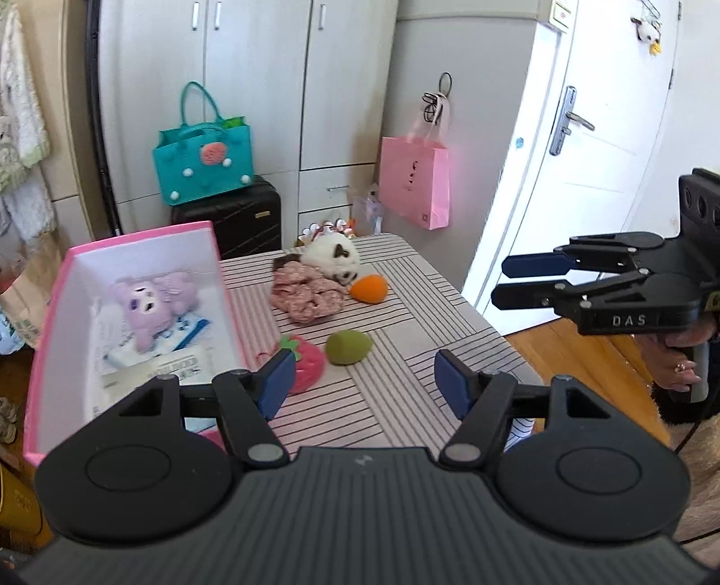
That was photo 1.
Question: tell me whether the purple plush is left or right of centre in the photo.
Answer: left

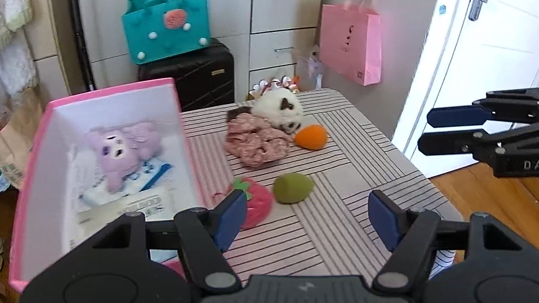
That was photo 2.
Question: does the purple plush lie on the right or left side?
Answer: left

